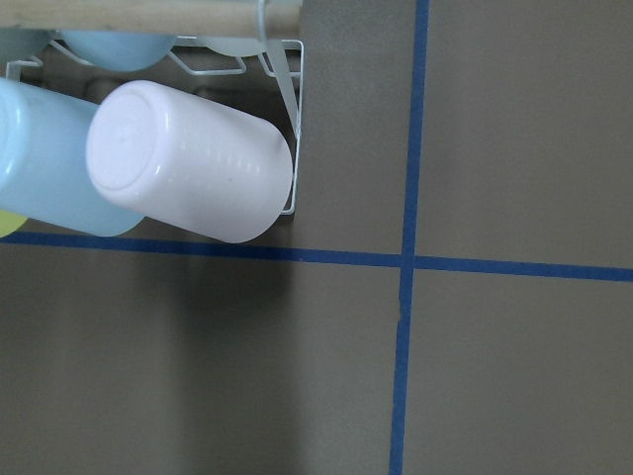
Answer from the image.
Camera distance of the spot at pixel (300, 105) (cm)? 34.8 centimeters
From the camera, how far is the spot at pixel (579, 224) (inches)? 13.7 inches
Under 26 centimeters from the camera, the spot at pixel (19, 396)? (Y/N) N
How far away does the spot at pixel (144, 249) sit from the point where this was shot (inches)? 13.9 inches
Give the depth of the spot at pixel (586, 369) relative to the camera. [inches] 13.5 inches
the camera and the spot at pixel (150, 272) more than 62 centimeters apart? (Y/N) N
